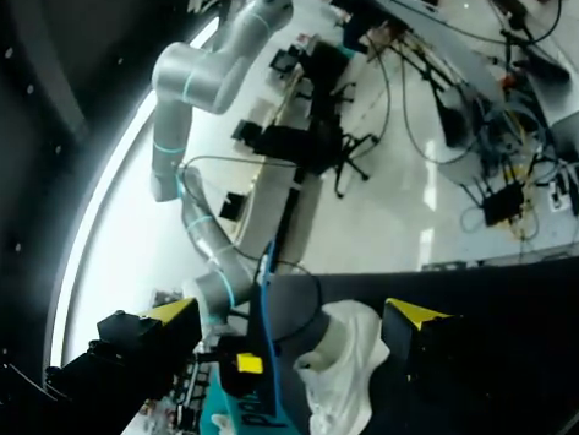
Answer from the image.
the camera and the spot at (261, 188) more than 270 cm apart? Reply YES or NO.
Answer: YES
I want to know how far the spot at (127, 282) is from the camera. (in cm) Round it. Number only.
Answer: 273
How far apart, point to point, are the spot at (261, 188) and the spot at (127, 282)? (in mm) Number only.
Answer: 2222
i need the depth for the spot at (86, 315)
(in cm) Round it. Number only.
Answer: 243
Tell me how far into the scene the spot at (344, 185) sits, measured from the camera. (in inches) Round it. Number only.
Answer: 98
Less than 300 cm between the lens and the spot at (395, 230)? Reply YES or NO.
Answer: YES
